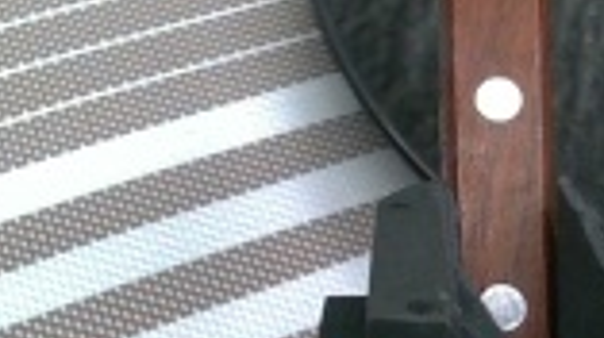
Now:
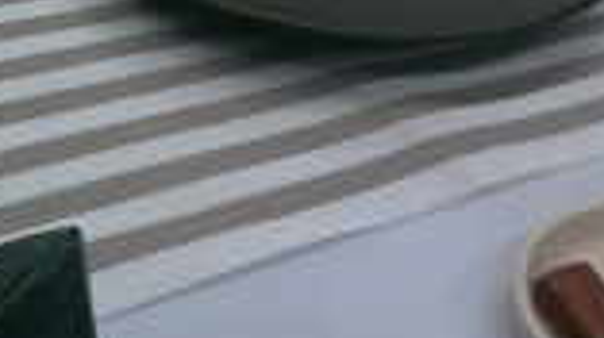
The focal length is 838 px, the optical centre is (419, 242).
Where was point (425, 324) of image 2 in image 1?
out of view
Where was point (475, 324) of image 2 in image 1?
out of view
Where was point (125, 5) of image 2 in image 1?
[353, 124]
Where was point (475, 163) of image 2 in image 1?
out of view
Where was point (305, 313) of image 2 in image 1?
out of view
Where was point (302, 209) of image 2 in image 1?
out of view
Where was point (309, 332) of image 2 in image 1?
out of view
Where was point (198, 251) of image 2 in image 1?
out of view
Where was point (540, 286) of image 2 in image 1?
out of view
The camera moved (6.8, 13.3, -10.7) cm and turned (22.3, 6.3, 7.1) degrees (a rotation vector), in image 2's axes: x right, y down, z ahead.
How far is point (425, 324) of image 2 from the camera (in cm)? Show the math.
In image 1: out of view, so can't triangulate
Depth by eye ~ 20.3 cm
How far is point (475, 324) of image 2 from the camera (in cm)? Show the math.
In image 1: out of view, so can't triangulate
Depth by eye ~ 20.5 cm
